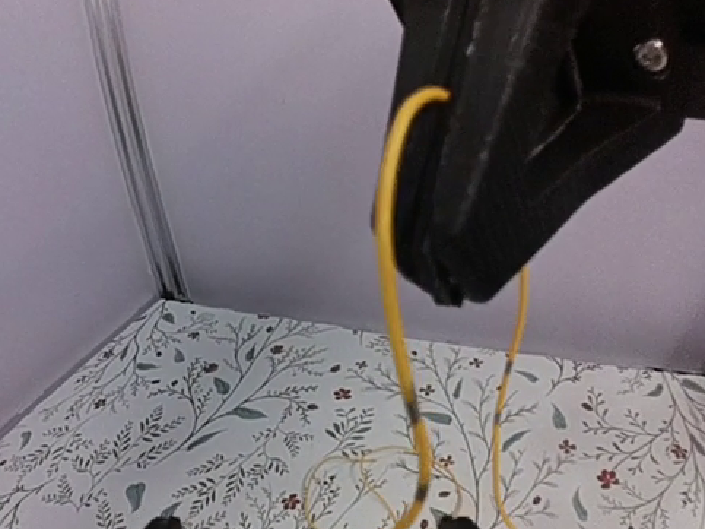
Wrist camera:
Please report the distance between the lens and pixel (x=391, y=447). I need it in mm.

390 mm.

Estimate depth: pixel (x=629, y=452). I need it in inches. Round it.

14 in.

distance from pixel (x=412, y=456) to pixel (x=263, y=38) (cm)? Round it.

43 cm.

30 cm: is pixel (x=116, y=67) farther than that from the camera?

Yes.

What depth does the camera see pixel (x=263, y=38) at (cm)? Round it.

49 cm.

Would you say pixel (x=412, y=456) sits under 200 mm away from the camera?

No.

